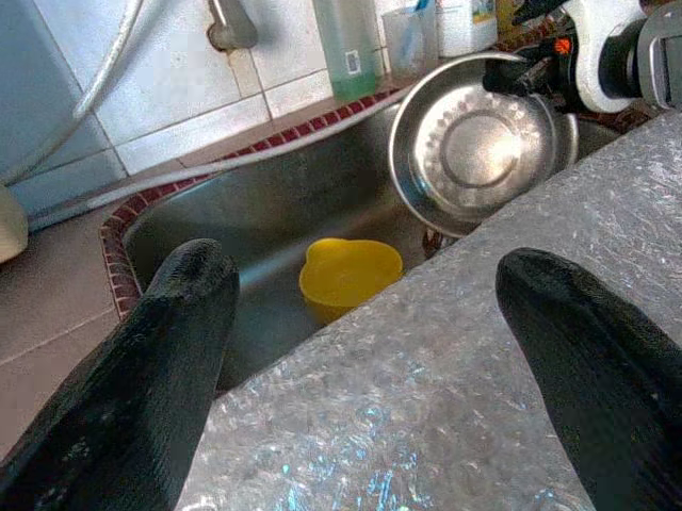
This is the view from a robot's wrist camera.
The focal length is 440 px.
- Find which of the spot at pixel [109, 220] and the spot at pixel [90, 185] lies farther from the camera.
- The spot at pixel [90, 185].
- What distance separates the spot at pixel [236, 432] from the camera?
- 5.8 inches.
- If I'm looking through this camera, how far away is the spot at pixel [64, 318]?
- 11.1 inches.
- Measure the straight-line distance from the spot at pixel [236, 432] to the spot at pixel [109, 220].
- 12.7 inches.
